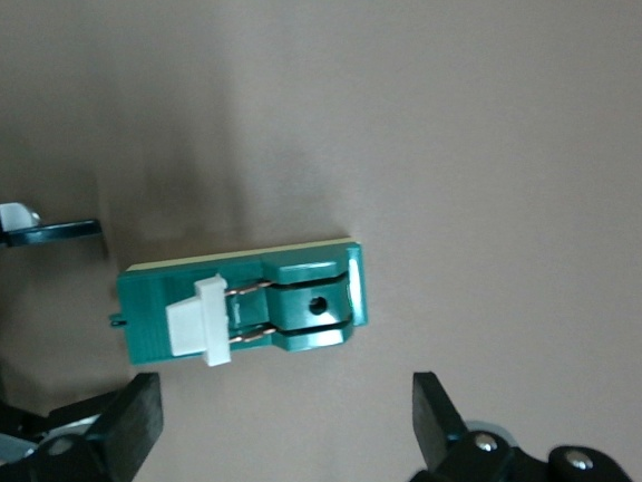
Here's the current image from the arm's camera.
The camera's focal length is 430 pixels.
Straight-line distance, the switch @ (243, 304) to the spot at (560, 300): 203 millimeters.
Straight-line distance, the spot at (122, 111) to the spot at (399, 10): 155 millimeters.
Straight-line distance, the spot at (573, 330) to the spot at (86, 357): 293 millimeters.
